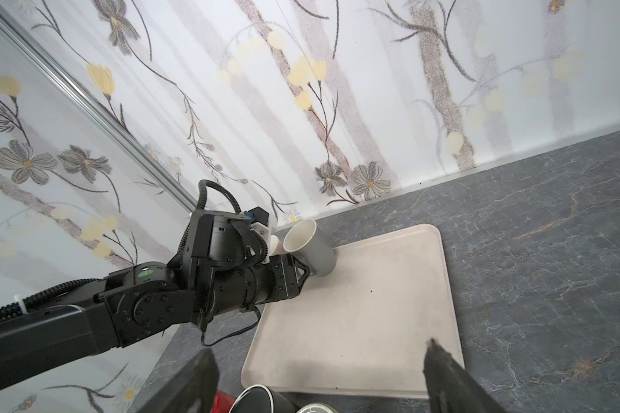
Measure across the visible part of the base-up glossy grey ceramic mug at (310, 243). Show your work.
Physical span ≈ 11.7 cm
Endpoints: (291, 228), (335, 264)
Span in pixels = √((335 - 291)² + (264 - 228)²) = 57 px
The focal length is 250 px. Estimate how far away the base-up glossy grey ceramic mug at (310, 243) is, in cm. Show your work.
Depth = focal length · physical span / span in pixels = 250 · 11.7 / 57 = 51.3 cm
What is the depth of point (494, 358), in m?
0.297
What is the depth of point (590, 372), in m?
0.249
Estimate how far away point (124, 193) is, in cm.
73.1
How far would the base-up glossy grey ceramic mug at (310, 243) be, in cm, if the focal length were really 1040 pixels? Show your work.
Depth = focal length · physical span / span in pixels = 1040 · 11.7 / 57 = 213.5 cm
